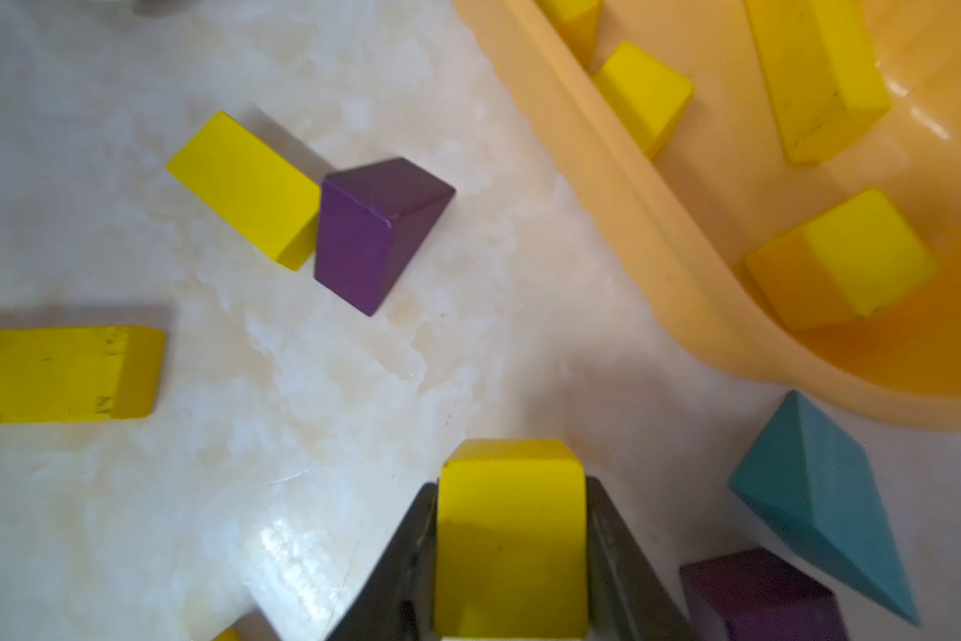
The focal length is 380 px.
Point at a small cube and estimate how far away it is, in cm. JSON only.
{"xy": [646, 91], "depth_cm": 12.9}
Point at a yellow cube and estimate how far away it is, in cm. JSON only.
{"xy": [512, 487], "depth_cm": 7.9}
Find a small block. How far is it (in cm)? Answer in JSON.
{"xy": [82, 373], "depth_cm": 12.7}
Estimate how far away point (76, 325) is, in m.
0.146
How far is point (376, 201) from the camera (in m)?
0.127
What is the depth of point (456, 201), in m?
0.157
